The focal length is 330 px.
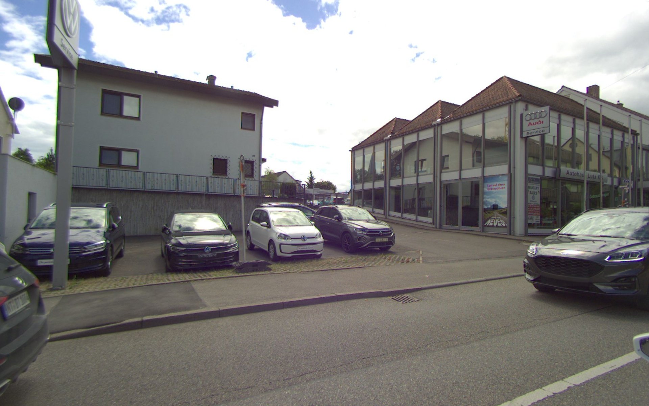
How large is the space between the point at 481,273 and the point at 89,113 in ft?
62.3

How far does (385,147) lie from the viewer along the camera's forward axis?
25349 mm

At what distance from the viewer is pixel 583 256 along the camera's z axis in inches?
221

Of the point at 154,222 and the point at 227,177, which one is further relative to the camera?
the point at 227,177

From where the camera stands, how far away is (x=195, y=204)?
57.9 feet

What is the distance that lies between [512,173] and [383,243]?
345 inches

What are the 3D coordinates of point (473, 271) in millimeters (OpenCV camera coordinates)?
(3435, 1483, 7806)

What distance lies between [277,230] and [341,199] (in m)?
21.7

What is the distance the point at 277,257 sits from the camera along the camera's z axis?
931 centimetres

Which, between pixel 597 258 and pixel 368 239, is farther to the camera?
pixel 368 239

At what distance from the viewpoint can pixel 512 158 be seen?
1647 cm

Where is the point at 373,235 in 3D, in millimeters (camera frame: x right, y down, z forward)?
(1520, 944, 11028)

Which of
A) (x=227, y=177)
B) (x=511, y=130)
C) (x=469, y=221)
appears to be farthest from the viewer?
(x=227, y=177)

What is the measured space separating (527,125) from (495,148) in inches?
687

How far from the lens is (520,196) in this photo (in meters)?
16.5

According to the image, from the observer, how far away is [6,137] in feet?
83.4

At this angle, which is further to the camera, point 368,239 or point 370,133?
point 370,133

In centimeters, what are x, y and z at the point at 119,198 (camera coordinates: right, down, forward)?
(-987, -30, 1582)

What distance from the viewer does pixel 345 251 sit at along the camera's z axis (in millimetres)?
10317

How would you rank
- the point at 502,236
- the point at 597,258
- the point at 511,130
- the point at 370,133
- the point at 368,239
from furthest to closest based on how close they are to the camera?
the point at 370,133, the point at 511,130, the point at 502,236, the point at 368,239, the point at 597,258

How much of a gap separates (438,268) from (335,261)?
2.52 metres

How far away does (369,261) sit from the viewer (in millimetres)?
8402

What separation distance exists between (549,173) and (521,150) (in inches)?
99.4
